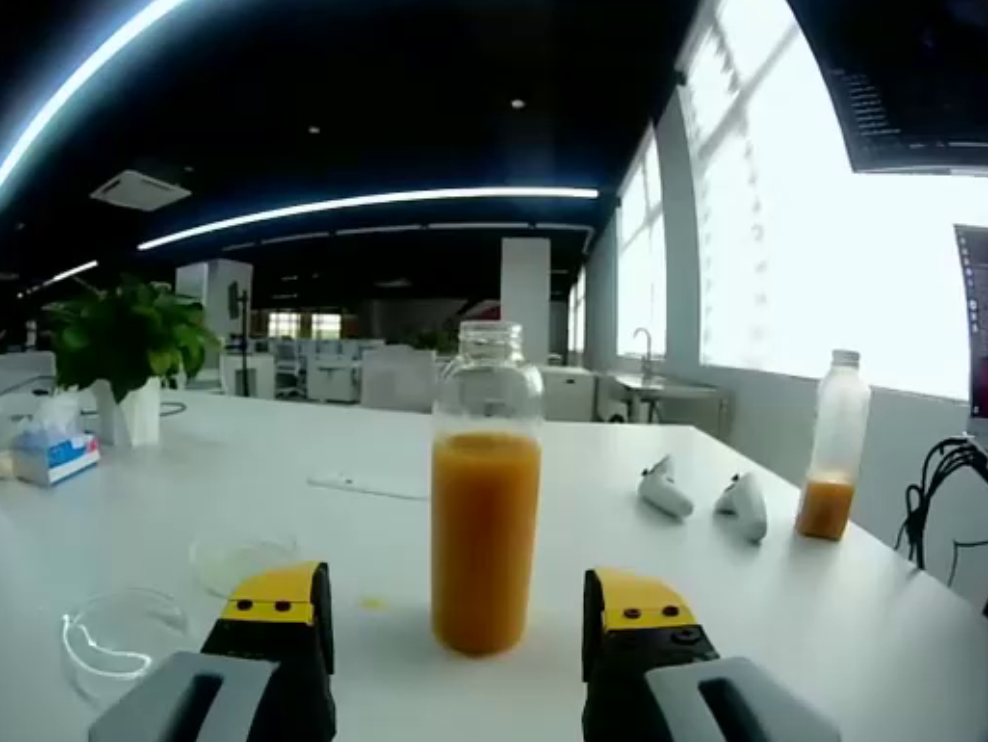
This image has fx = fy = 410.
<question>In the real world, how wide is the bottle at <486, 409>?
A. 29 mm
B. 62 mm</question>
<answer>B</answer>
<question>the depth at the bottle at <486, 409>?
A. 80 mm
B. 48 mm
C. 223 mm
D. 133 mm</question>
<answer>C</answer>
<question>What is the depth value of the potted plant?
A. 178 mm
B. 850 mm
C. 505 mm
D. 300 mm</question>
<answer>C</answer>
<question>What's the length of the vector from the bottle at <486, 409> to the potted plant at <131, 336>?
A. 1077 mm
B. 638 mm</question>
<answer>B</answer>
